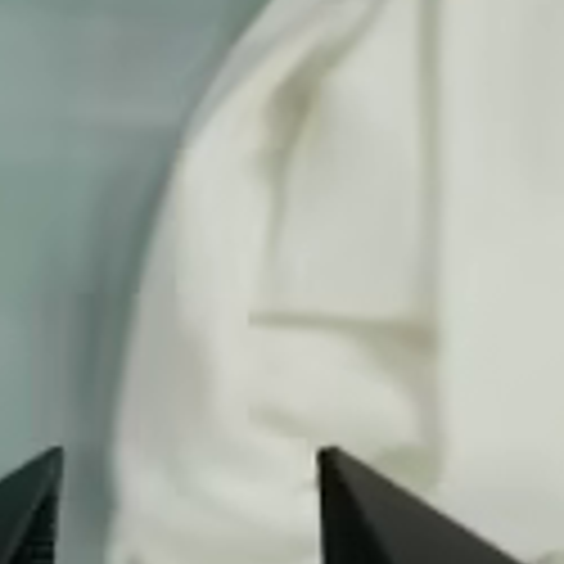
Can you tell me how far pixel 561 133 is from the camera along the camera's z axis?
12.93 inches

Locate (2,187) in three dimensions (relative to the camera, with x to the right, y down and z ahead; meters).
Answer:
(-0.080, -0.027, 0.290)

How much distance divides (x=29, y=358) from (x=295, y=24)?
124mm

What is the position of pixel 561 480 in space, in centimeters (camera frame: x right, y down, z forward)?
(8.6, 6.1, 33.0)

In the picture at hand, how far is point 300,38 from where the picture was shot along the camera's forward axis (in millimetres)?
299

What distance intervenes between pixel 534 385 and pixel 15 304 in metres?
0.159

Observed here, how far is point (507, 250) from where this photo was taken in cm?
32.2

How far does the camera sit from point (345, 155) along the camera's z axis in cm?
30.4

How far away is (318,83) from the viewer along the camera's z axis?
305 millimetres

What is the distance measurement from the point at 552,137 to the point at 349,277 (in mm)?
79

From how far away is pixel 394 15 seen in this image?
309 millimetres

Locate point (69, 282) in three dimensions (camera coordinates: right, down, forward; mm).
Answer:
(-62, 0, 298)

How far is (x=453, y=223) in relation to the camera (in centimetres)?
31.2

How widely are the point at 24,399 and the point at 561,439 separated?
165 mm

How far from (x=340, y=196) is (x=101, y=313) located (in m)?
0.078

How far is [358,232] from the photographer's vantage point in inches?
12.07

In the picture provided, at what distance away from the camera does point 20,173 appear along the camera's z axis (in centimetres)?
29.1

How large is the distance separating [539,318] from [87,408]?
0.140 m
